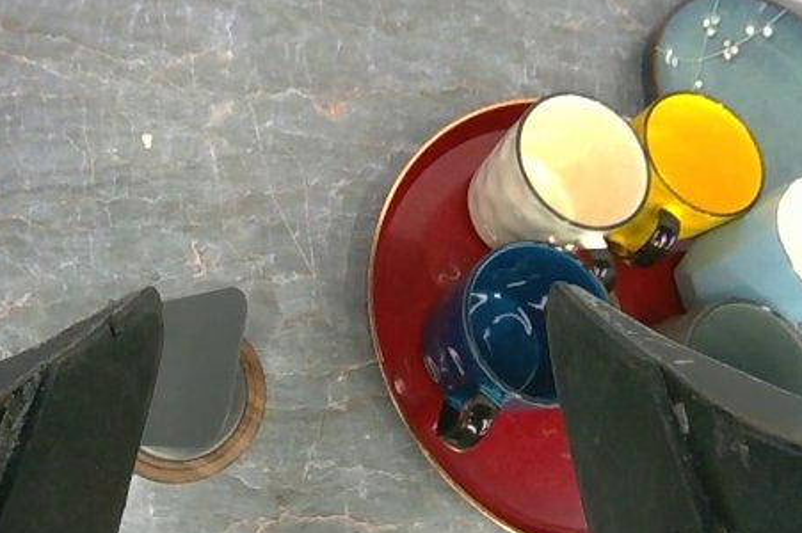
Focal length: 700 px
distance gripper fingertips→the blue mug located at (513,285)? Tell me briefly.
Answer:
289 mm from the fingertips.
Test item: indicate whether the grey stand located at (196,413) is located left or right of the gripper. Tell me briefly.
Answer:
The answer is left.
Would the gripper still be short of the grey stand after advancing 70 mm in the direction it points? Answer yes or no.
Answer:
no
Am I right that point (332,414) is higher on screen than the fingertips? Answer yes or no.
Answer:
No.
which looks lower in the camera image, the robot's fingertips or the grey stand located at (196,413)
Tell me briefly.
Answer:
The grey stand located at (196,413) is lower in the camera image.
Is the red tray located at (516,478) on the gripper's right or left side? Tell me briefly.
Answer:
I'm going with right.
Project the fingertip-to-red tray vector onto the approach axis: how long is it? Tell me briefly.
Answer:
About 65 mm along the axis.
